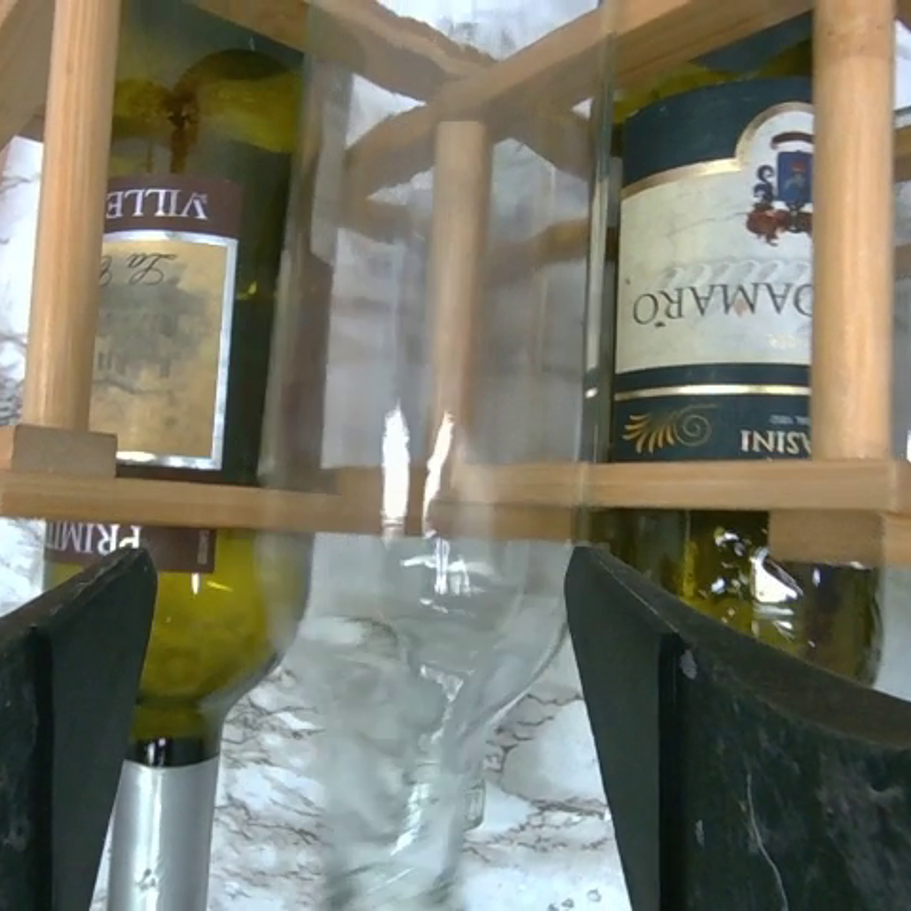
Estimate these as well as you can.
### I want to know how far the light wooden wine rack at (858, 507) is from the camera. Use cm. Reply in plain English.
13.6 centimetres or so.

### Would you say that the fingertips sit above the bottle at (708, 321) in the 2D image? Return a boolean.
False.

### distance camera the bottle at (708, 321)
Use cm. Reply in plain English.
19.2 centimetres or so.

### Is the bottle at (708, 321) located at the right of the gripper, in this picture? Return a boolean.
true

